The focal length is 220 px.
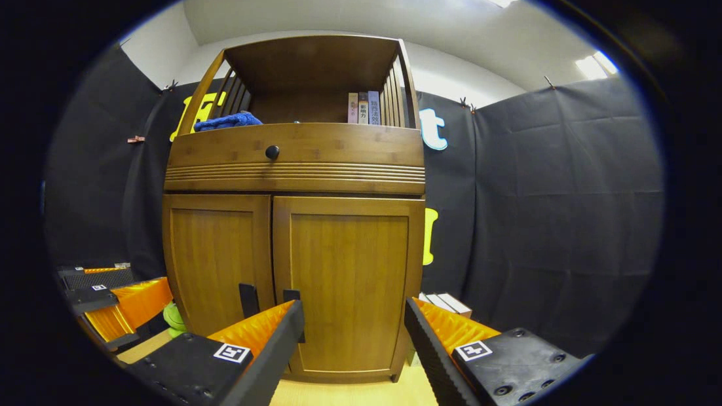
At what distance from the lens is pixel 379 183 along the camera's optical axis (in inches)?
14.64

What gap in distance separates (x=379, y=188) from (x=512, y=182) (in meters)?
0.904

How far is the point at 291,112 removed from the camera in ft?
2.524

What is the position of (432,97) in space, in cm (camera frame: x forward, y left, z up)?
(110.4, -45.3, 74.7)

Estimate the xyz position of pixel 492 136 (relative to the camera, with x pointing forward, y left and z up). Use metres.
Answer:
(1.002, -0.773, 0.443)

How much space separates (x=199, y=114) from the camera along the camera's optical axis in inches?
28.58

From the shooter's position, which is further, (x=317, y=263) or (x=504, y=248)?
(x=504, y=248)

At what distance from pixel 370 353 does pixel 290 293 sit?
0.240 metres

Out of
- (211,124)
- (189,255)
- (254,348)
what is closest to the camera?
(254,348)

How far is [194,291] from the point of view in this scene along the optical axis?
0.303 metres

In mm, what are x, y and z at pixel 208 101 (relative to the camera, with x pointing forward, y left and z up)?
(740, 766, 594)

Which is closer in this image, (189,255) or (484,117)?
(189,255)

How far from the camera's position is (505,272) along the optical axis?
82.6 centimetres

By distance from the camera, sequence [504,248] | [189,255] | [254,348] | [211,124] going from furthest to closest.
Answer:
[504,248] > [211,124] > [189,255] > [254,348]

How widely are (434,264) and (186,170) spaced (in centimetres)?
109.6

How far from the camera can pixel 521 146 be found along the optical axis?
32.36 inches

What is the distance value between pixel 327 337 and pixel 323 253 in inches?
8.08

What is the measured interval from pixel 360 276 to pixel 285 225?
0.164 metres

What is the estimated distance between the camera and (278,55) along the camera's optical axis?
508mm

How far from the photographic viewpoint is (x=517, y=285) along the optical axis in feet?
2.419

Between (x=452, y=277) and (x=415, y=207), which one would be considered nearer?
(x=415, y=207)

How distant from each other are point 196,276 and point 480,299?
1.253 m

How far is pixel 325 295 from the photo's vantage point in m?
0.342
